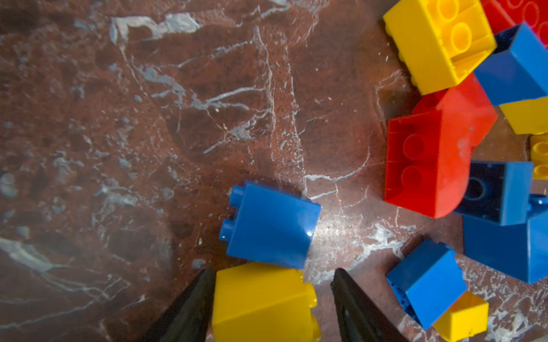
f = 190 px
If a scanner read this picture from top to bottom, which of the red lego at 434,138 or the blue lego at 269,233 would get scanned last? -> The blue lego.
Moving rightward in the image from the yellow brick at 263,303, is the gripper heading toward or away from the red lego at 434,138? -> Toward.
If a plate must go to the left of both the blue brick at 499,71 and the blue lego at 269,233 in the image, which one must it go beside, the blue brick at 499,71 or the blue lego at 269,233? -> The blue lego.
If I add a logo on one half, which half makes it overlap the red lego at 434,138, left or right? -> Right.
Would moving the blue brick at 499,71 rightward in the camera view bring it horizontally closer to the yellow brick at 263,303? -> No.
